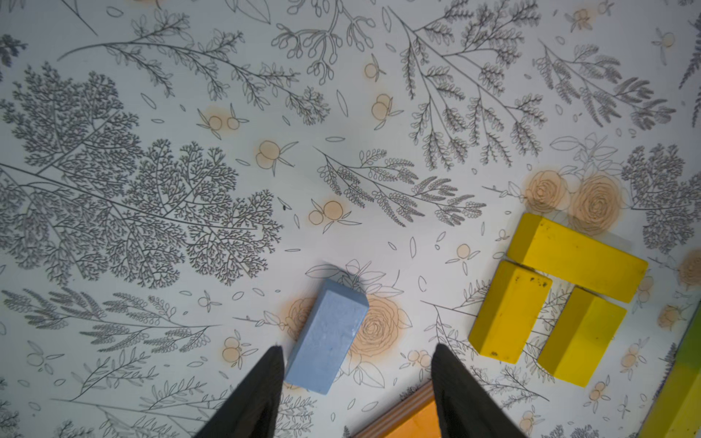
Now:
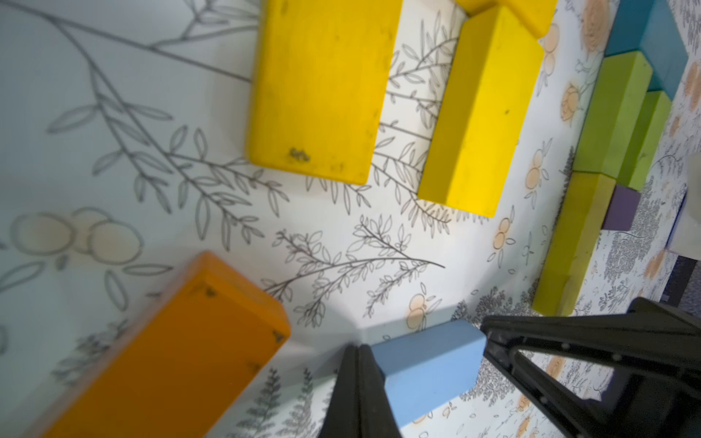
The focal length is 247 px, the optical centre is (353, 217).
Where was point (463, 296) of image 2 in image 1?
[561, 423]
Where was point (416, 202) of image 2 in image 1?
[536, 363]
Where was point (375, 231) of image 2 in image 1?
[511, 373]
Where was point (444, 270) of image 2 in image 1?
[548, 402]
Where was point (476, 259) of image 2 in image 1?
[574, 402]
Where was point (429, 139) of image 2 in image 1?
[548, 335]
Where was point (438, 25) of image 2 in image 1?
[559, 289]
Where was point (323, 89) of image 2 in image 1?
[506, 332]
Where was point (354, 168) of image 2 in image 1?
[511, 357]
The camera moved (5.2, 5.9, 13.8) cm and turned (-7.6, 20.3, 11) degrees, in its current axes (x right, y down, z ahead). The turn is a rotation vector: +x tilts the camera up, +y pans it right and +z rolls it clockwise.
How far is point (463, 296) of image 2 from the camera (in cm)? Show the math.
Same point in image 1: (561, 423)
Lens distortion: small, but non-square pixels can throw off triangulation
Depth: about 12.6 cm
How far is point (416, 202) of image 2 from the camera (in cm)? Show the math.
Same point in image 1: (536, 363)
Lens distortion: small, but non-square pixels can throw off triangulation
Depth: about 9.5 cm
